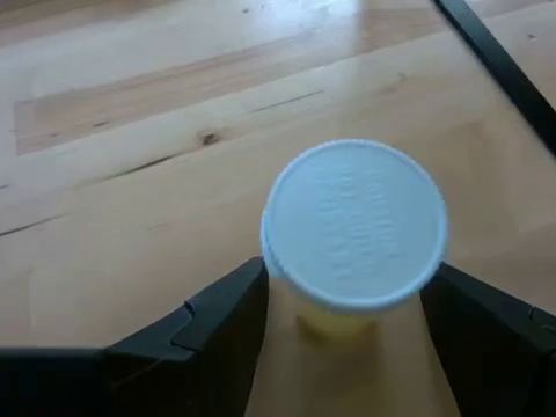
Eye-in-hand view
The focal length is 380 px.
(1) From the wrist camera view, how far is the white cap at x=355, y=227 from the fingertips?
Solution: 4 centimetres.
